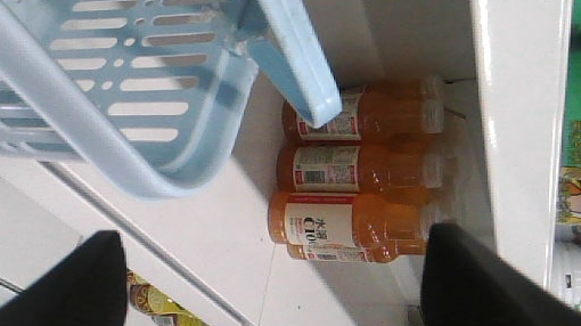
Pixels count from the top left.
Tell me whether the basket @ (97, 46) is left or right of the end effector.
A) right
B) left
B) left
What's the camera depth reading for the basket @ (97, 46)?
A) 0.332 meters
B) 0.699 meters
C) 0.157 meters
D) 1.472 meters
A) 0.332 meters
